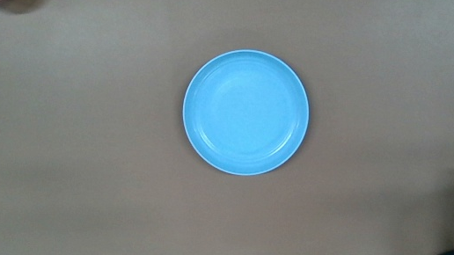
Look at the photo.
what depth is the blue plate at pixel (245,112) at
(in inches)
21.9 inches or so.
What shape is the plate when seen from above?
Round
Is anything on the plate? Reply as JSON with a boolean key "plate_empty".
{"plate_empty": true}
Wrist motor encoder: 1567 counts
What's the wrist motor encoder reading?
1567 counts
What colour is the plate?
Light blue
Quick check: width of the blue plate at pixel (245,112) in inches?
Best guess: 8.0 inches.
